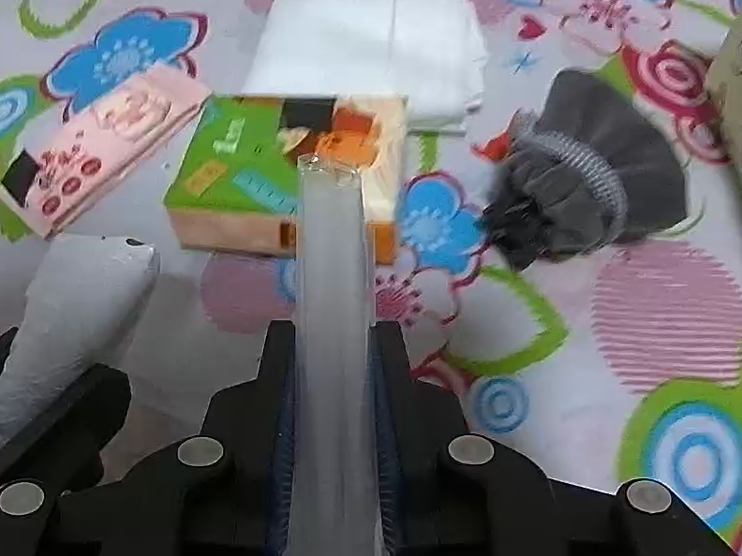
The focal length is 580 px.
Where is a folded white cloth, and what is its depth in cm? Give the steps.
Position in the image: (373, 41)
Opposite edges: (264, 24), (484, 71)
Apparent size = √((484 - 264)² + (71 - 24)²) = 225 px
Physical size ≈ 9.1 cm
Distance from the camera = focal length × physical size / apparent size = 580 × 9.1 / 225 = 23.5 cm
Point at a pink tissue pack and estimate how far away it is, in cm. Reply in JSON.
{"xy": [101, 153], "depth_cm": 21.0}
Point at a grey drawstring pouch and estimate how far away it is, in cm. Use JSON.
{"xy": [588, 170], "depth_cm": 14.9}
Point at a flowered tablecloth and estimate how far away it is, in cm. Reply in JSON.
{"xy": [662, 320], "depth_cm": 15.6}
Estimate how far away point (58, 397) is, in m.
0.113
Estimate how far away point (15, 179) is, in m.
0.209
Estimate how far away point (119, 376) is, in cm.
12.4
